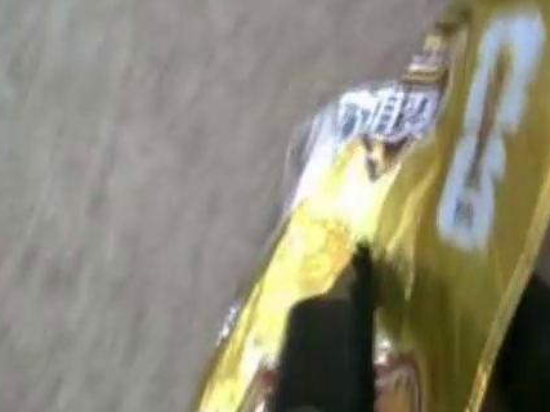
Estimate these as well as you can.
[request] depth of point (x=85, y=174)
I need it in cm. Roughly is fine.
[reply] 17
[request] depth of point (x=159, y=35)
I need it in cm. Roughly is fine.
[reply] 17
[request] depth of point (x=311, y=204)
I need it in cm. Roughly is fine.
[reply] 13
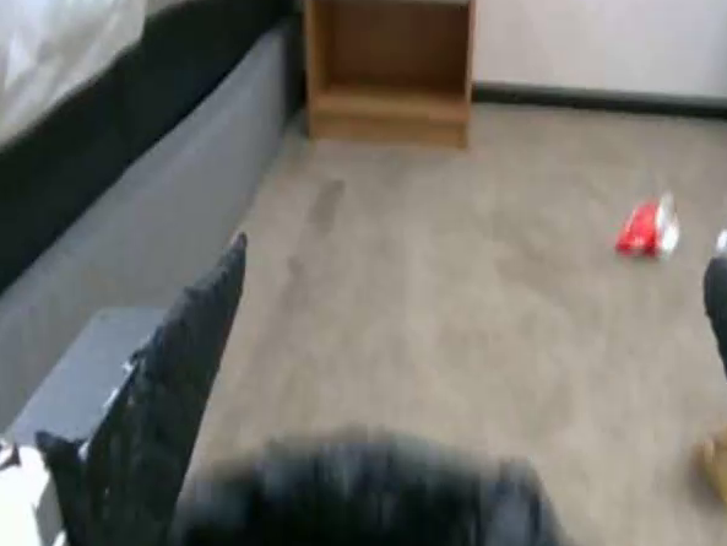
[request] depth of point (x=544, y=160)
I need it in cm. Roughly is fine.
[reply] 142
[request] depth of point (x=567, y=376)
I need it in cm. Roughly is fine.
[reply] 83
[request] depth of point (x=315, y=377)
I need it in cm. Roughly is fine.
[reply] 83
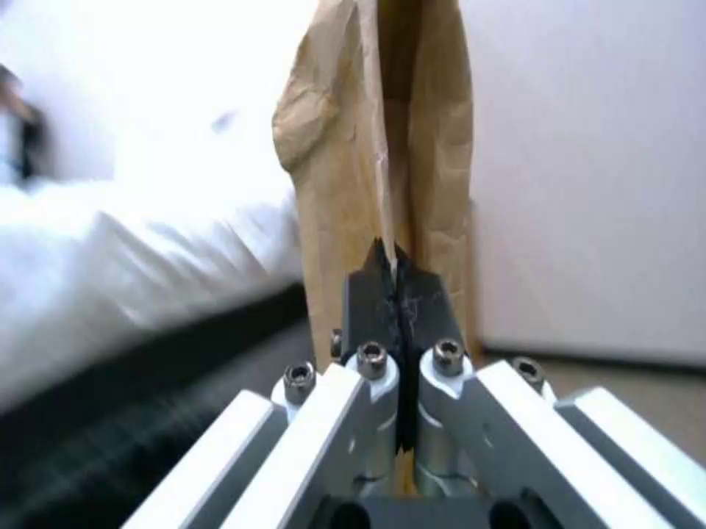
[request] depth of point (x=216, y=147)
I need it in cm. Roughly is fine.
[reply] 164
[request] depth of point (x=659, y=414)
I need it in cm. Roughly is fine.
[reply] 88
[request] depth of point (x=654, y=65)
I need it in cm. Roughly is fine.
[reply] 95
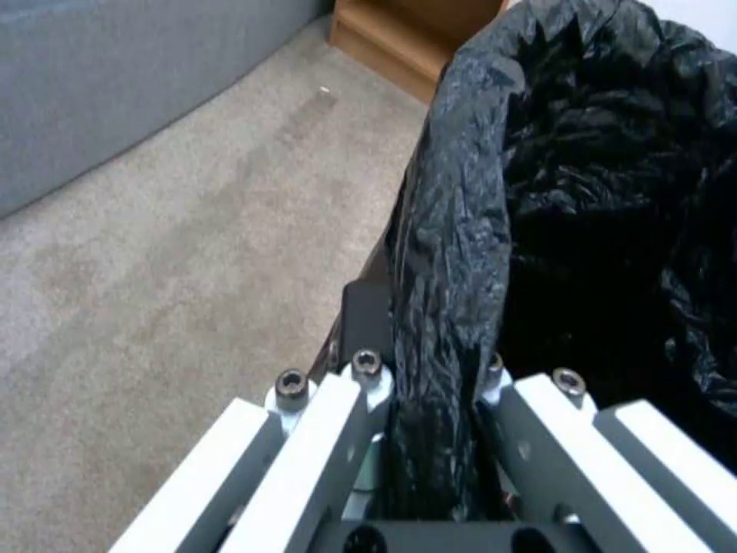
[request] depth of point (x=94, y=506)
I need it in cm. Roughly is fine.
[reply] 33
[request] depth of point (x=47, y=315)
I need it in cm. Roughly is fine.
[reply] 41
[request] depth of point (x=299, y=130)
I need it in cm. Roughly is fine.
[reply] 74
